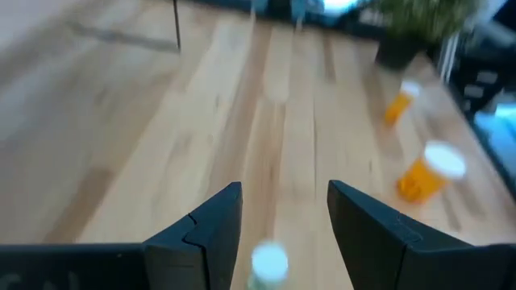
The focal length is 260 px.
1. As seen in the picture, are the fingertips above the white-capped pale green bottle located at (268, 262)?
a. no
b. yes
b. yes
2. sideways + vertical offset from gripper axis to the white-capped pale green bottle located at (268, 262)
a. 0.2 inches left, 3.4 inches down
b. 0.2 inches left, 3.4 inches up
a. 0.2 inches left, 3.4 inches down
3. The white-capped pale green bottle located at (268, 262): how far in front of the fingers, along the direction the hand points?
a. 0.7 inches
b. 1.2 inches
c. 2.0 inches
c. 2.0 inches
